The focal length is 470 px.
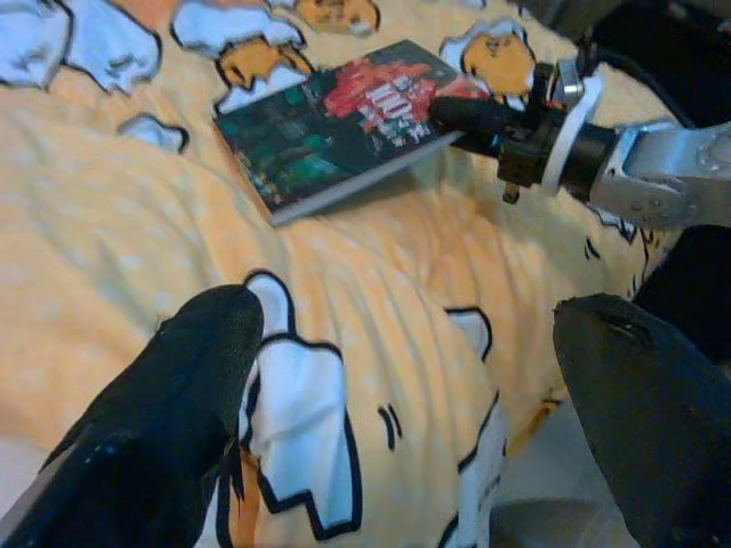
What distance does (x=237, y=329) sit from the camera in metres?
0.09

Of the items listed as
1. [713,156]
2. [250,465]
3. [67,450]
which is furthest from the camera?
[713,156]

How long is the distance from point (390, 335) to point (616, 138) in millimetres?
197

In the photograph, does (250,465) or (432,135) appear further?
(432,135)

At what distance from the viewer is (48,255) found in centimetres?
23.2

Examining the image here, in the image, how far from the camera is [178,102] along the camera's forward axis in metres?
0.39

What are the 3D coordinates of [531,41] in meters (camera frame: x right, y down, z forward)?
(0.206, -0.306, 0.590)

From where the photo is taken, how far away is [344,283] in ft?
1.01

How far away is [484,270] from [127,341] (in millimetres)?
258

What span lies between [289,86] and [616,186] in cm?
27.4

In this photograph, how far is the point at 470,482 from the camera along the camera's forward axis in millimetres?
307

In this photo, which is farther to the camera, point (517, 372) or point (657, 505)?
point (517, 372)

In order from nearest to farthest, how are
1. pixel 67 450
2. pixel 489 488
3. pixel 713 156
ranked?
pixel 67 450 < pixel 713 156 < pixel 489 488

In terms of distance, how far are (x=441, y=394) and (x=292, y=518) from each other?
0.399ft

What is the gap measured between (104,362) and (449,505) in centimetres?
20.7

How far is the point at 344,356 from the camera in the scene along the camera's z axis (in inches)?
10.59

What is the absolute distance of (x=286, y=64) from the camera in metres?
0.45

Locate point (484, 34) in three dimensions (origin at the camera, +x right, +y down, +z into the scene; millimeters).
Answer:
(142, -306, 573)

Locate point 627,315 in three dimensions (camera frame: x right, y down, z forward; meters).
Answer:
(0.046, 0.006, 0.084)

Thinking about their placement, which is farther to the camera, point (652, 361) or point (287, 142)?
point (287, 142)

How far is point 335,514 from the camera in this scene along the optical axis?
9.07 inches

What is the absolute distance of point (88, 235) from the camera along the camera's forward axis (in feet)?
0.82

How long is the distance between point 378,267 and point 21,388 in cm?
20.9
